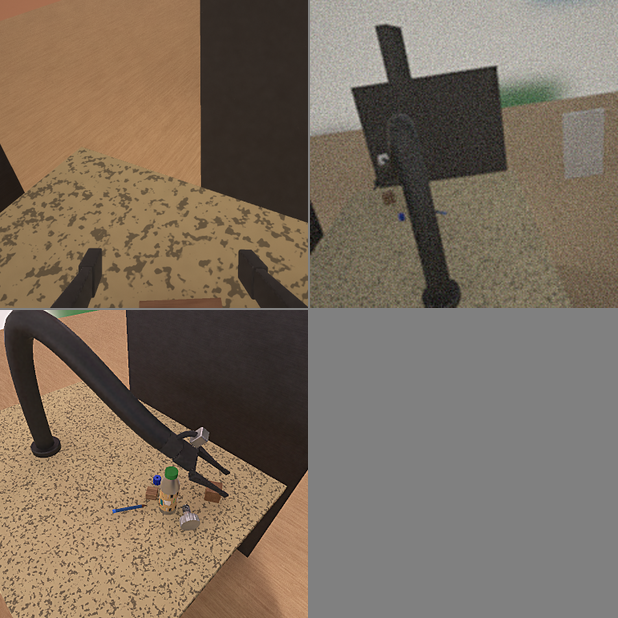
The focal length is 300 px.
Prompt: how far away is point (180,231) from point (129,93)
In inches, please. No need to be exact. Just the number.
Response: 78

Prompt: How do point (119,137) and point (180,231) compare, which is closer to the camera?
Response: point (180,231)

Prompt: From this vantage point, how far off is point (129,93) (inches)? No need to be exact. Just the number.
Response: 84

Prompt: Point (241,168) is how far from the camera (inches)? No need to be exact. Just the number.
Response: 26

